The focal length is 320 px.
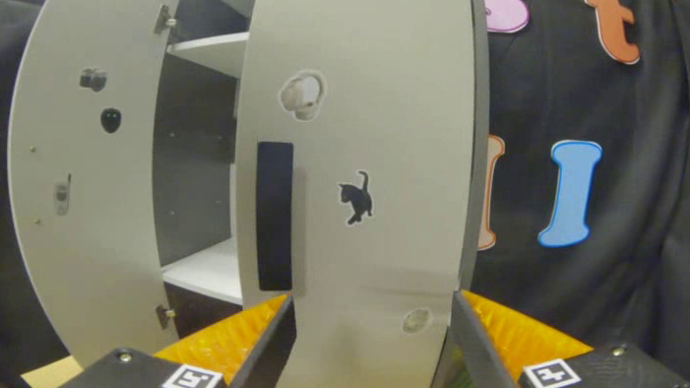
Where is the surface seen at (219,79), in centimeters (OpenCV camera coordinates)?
(-28.7, -28.2, 62.1)

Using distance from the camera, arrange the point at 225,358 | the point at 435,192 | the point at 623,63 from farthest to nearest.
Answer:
the point at 623,63
the point at 435,192
the point at 225,358

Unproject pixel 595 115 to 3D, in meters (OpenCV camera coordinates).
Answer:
(0.648, -0.217, 0.604)

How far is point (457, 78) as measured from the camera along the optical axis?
321 millimetres

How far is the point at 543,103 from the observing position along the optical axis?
2.077 ft

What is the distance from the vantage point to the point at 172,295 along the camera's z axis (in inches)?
21.15

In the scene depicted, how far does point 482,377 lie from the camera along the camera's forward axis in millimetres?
92

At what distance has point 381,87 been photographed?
11.81 inches

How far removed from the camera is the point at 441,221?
1.144 ft

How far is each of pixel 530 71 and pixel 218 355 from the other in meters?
0.832

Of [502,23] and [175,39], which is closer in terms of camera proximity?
[175,39]

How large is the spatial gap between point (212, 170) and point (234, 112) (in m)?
0.176

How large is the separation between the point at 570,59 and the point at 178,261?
41.97 inches

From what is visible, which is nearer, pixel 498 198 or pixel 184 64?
pixel 184 64

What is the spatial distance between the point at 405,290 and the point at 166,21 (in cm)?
59.8

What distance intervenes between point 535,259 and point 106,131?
0.973m

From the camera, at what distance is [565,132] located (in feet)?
2.082

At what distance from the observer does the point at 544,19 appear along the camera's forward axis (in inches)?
22.85

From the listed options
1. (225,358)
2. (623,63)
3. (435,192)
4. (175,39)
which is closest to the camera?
(225,358)

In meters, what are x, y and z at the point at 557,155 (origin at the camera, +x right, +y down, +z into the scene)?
(0.527, -0.100, 0.652)

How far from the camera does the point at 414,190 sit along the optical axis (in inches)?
13.14

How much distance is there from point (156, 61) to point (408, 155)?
44.5 cm

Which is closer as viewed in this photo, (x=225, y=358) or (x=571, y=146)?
(x=225, y=358)
